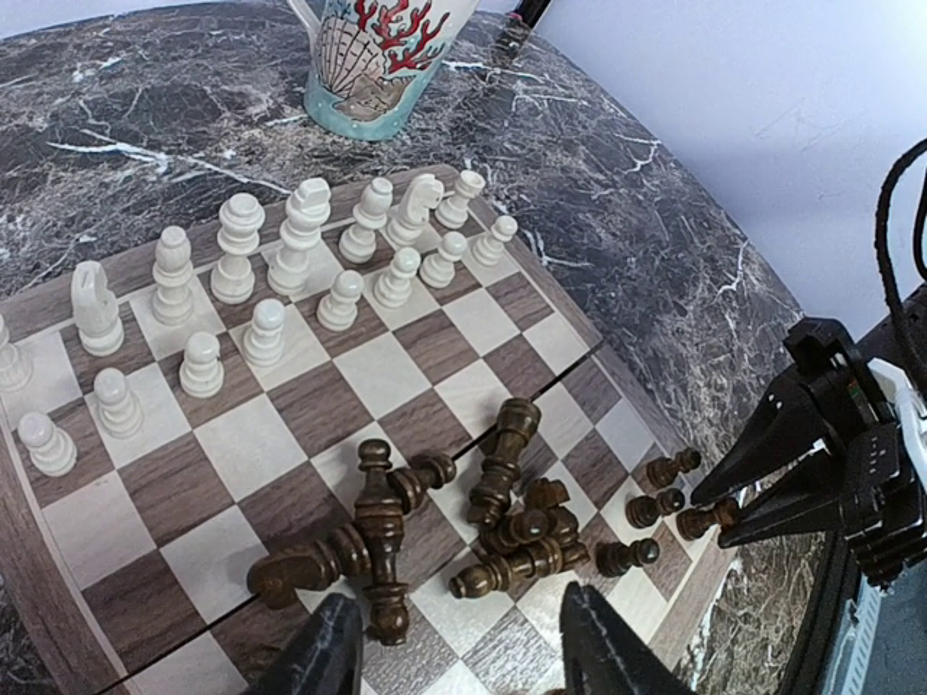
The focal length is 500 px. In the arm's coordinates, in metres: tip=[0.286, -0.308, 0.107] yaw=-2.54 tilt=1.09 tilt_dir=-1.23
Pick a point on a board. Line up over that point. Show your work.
Board: at (133, 549)
Spot straight below the gripper: (380, 624)
Gap right in the image ≈ -0.079 m
Gap up in the image ≈ 0.013 m
Image right, in the arm's axes = (cos(yaw), sin(yaw)) = (cos(-2.54), sin(-2.54)) = (-0.824, -0.566)
Image up, in the arm's axes = (-sin(yaw), cos(yaw)) = (0.566, -0.824)
Move = gap right × image right + gap up × image up = -0.079 × (-0.824, -0.566) + 0.013 × (0.566, -0.824) = (0.072, 0.034) m
New position = tip + move = (0.286, -0.308) + (0.072, 0.034) = (0.358, -0.274) m
Length of the move = √(0.072² + 0.034²) = 0.080 m
Lined up before the move (within 0.02 m)? 0.080 ≥ 0.02, so no
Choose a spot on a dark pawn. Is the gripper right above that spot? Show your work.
Dark pawn: at (616, 558)
Spot straight below the gripper: (380, 624)
Gap right in the image ≈ 0.101 m
Gap up in the image ≈ 0.027 m
Image right, in the arm's axes = (cos(yaw), sin(yaw)) = (cos(-2.54), sin(-2.54)) = (-0.824, -0.566)
Image up, in the arm's axes = (-sin(yaw), cos(yaw)) = (0.566, -0.824)
Move = gap right × image right + gap up × image up = 0.101 × (-0.824, -0.566) + 0.027 × (0.566, -0.824) = (-0.068, -0.079) m
New position = tip + move = (0.286, -0.308) + (-0.068, -0.079) = (0.218, -0.387) m
Length of the move = √((-0.068)² + (-0.079)²) = 0.104 m
Lined up (within 0.02 m)? 0.104 ≥ 0.02, so no
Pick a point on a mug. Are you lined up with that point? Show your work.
Mug: at (378, 49)
Spot straight below the gripper: (380, 624)
Gap right in the image ≈ -0.039 m
Gap up in the image ≈ 0.275 m
Image right, in the arm's axes = (cos(yaw), sin(yaw)) = (cos(-2.54), sin(-2.54)) = (-0.824, -0.566)
Image up, in the arm's axes = (-sin(yaw), cos(yaw)) = (0.566, -0.824)
Move = gap right × image right + gap up × image up = -0.039 × (-0.824, -0.566) + 0.275 × (0.566, -0.824) = (0.188, -0.205) m
New position = tip + move = (0.286, -0.308) + (0.188, -0.205) = (0.474, -0.513) m
Length of the move = √(0.188² + (-0.205)²) = 0.278 m
Lined up (within 0.02 m)? 0.278 ≥ 0.02, so no
